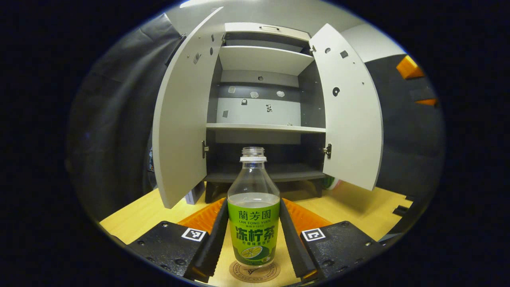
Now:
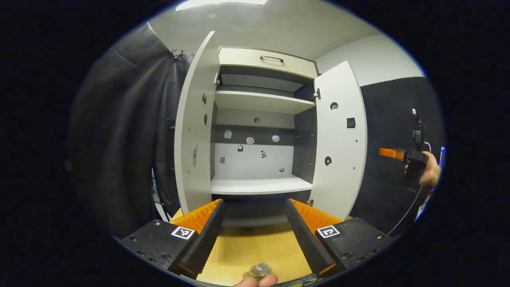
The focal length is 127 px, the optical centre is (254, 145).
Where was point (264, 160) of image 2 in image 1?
[270, 114]
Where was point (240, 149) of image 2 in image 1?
[244, 102]
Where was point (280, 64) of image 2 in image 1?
[276, 31]
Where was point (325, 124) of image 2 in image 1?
[324, 64]
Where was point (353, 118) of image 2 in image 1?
[344, 51]
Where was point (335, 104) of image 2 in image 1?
[328, 49]
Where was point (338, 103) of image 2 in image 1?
[330, 47]
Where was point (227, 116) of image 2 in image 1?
[231, 75]
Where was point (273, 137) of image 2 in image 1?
[278, 92]
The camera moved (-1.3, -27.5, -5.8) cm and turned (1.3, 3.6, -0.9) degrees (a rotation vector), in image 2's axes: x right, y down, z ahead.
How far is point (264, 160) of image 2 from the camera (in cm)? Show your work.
Same point in image 1: (270, 114)
Lens distortion: too large to triangulate
Estimated depth ~ 75.9 cm
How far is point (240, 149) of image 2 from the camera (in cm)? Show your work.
Same point in image 1: (244, 102)
Lens distortion: too large to triangulate
Estimated depth ~ 72.7 cm
